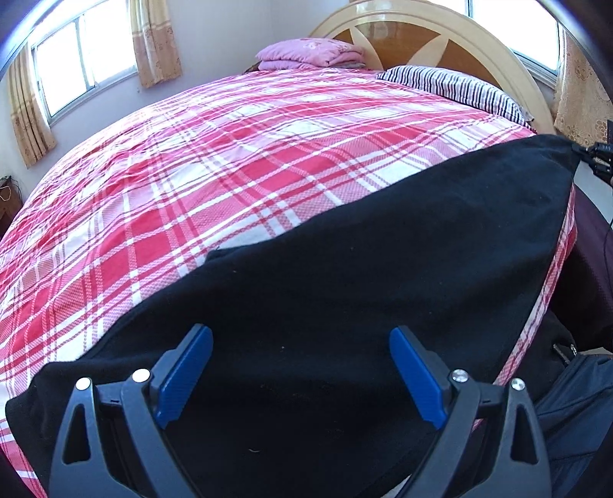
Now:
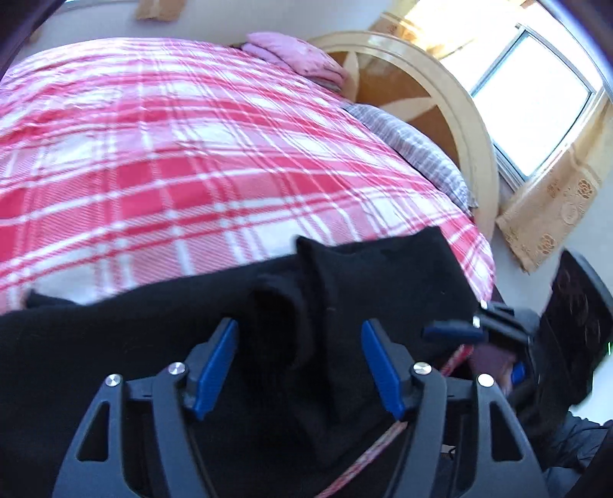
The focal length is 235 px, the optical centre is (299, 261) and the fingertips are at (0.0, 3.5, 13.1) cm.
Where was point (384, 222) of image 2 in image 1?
[464, 146]
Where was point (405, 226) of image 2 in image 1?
[480, 145]
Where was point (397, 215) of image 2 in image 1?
[470, 139]
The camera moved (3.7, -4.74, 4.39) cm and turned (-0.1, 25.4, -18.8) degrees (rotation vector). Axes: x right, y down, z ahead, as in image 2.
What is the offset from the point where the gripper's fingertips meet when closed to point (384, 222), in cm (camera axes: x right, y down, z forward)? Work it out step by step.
Same point in image 1: (464, 146)
Lens distortion: too large to triangulate
Depth: about 26.8 cm
Right of the camera: about 10.3 cm
Down from the camera: about -4.6 cm
Offset = (right, down, depth) - fingertips = (10.3, -4.6, 26.8) - (0.0, 3.5, 13.1) = (10.3, -8.1, 13.7) cm
Between the fingers? no
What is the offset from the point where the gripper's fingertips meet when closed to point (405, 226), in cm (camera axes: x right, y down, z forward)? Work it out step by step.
Same point in image 1: (480, 145)
Lens distortion: too large to triangulate
Depth: about 28.7 cm
Right of the camera: about 14.1 cm
Down from the camera: about -4.6 cm
Offset = (right, down, depth) - fingertips = (14.1, -4.6, 28.7) - (0.0, 3.5, 13.1) = (14.1, -8.1, 15.6) cm
Between the fingers? no
